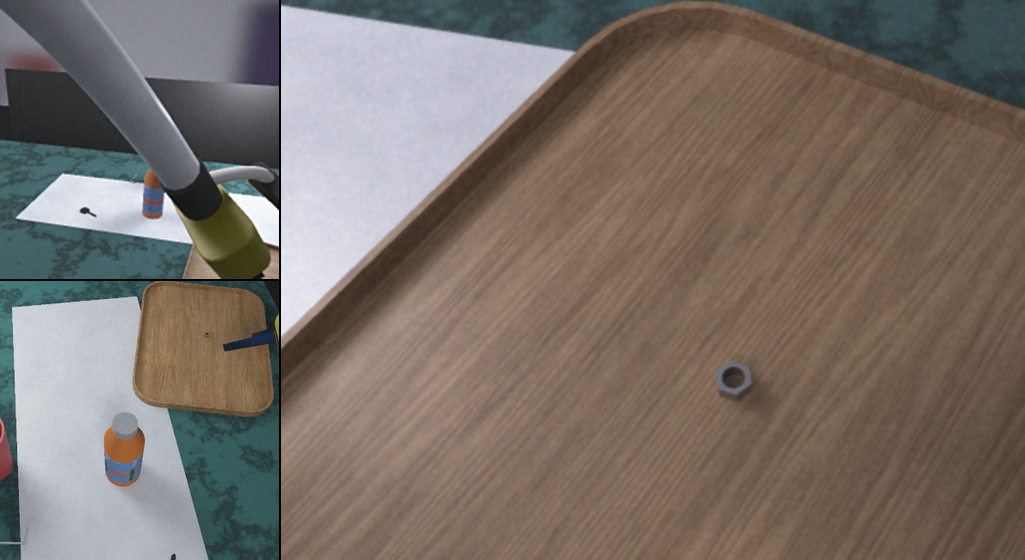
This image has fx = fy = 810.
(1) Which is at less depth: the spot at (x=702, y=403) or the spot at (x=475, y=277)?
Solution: spot at (x=702, y=403)
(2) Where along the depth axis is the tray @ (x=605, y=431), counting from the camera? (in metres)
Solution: 0.231
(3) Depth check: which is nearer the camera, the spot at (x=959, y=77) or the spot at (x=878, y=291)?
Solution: spot at (x=878, y=291)
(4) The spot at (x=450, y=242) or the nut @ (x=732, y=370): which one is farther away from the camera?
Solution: spot at (x=450, y=242)
